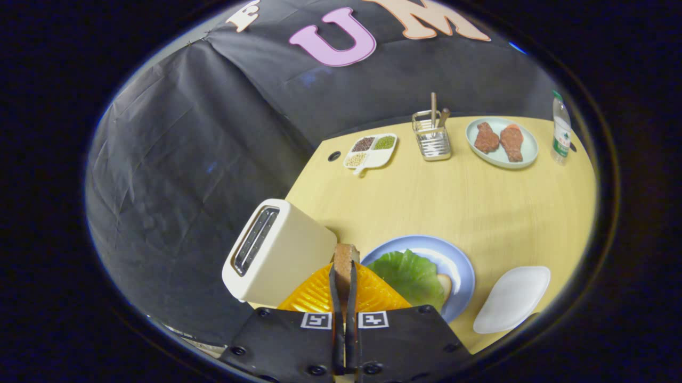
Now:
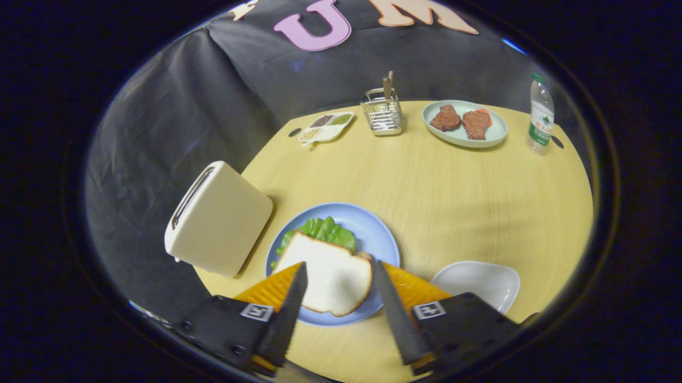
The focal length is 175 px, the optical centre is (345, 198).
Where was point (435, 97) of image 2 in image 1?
[465, 112]
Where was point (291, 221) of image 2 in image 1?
[368, 255]
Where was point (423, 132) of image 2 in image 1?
[469, 155]
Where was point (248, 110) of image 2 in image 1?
[276, 133]
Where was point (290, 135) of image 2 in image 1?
[329, 159]
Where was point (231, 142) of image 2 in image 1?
[264, 167]
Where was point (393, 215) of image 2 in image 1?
[460, 240]
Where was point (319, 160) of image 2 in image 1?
[374, 187]
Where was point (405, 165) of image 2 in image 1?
[462, 191]
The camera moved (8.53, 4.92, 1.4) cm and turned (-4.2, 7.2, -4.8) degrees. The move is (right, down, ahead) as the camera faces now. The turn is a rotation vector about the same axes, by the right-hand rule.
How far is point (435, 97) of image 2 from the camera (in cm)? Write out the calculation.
Same point in image 1: (465, 112)
Lens distortion: too large to triangulate
Depth ≈ 44.6 cm
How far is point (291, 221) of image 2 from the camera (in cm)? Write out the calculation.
Same point in image 1: (368, 255)
Lens distortion: too large to triangulate
Depth ≈ 28.0 cm
